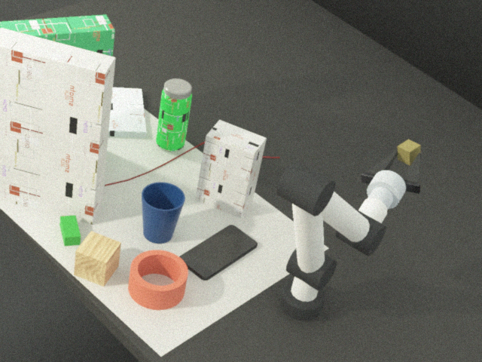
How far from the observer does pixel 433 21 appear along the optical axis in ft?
7.804

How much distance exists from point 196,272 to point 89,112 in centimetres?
34.8

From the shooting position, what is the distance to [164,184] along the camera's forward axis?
5.962 feet

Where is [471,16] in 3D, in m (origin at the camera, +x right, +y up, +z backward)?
(0.541, 0.386, -2.292)

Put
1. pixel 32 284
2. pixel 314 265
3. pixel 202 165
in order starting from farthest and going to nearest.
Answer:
1. pixel 32 284
2. pixel 202 165
3. pixel 314 265

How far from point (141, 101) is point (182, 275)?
0.565 metres

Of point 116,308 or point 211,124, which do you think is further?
point 211,124

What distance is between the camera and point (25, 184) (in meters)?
1.810

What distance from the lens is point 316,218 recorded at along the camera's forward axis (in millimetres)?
1513

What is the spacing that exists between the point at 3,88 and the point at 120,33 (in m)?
0.719

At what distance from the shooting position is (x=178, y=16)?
97.37 inches

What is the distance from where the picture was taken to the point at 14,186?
1819mm

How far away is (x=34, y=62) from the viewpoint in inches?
64.56

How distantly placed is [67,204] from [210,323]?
14.18 inches

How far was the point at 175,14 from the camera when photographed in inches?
97.61

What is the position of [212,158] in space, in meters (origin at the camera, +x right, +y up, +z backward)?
(-0.055, 0.042, -1.863)

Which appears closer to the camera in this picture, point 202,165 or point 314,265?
point 314,265
